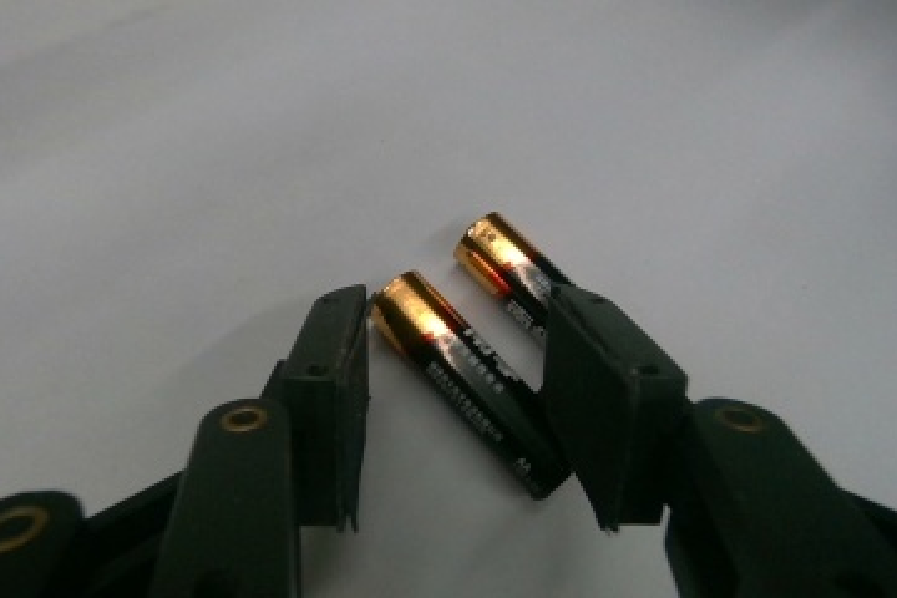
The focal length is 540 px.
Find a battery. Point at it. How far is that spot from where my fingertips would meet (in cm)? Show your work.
Where the fingertips would meet: at (450, 335), depth ≈ 11.4 cm
Battery: at (417, 317), depth ≈ 11.2 cm
Forward = object depth - fingertip depth = 11.2 - 11.4 = -0.2 cm
Right of the fingertips ≈ -0.7 cm
Down from the fingertips ≈ -0.4 cm
Distance = √(forward² + right² + down²) = √((-0.2)² + (-0.7)² + (-0.4)²) = 0.8 cm
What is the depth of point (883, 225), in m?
0.15
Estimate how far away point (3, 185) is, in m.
0.12
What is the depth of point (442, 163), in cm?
14.0
